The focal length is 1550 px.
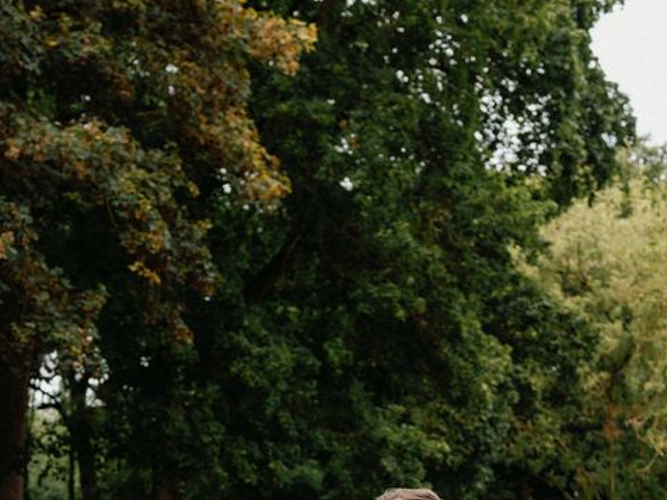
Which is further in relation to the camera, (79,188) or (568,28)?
(568,28)

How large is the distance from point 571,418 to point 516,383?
282 inches

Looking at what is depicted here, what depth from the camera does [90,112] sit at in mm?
20184

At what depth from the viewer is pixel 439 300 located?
24869 millimetres

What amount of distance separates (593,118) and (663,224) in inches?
191

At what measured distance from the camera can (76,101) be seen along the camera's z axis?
20.7m

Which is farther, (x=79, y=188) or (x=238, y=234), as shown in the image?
(x=238, y=234)

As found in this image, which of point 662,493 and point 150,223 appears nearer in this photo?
point 150,223

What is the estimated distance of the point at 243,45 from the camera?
19760 mm

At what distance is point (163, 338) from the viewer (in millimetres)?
21574

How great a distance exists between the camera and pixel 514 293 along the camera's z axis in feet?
91.3

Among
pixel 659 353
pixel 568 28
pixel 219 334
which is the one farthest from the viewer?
pixel 659 353

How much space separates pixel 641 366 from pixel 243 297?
1426 cm

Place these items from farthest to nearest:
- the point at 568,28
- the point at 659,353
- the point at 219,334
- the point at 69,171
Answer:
the point at 659,353 → the point at 568,28 → the point at 219,334 → the point at 69,171

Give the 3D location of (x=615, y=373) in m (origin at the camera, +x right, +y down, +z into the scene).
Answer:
(6.66, 2.91, 36.31)

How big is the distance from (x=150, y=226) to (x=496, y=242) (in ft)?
31.3

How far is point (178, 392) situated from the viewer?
2375 cm

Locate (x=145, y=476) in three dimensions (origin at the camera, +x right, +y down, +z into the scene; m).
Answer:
(-3.47, 4.18, 28.49)

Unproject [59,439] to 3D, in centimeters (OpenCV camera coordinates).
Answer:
(-587, 406, 3325)

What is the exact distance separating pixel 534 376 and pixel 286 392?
6068 millimetres

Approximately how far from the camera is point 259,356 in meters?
23.5

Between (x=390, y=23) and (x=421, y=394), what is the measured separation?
629cm

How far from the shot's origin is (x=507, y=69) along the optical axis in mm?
29662
